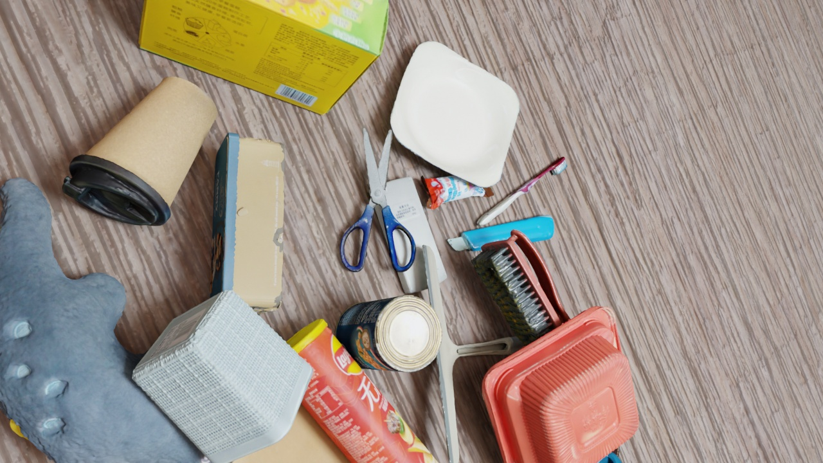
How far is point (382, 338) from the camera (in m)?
0.579
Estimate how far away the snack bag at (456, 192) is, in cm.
73.9
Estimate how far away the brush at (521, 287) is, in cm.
69.8
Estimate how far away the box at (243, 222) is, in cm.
58.1
